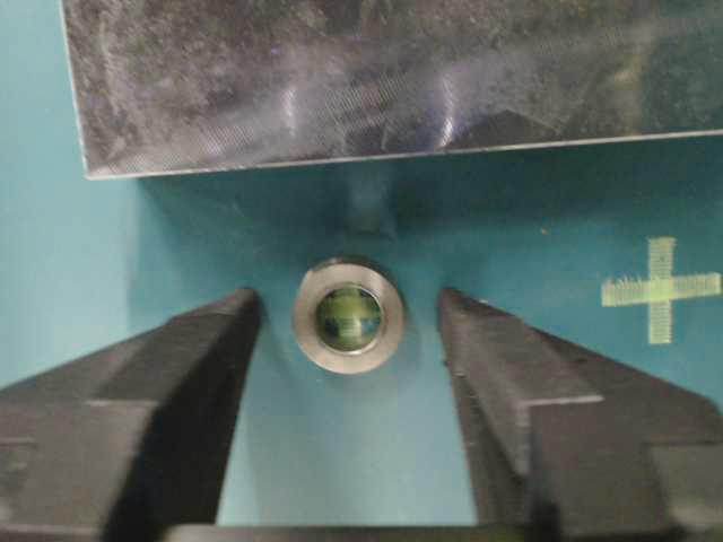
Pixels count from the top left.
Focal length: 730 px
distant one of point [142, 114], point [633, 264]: Point [633, 264].
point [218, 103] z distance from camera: 13.0 cm.
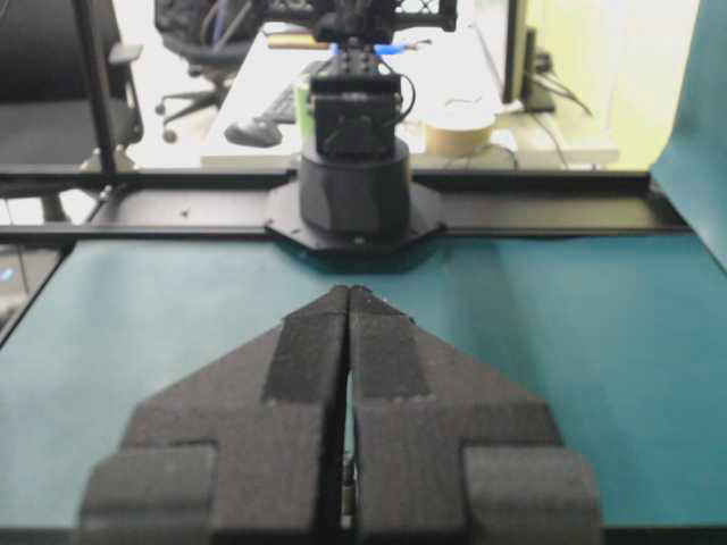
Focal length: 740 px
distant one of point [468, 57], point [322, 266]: Point [468, 57].
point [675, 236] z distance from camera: 69.1 cm.
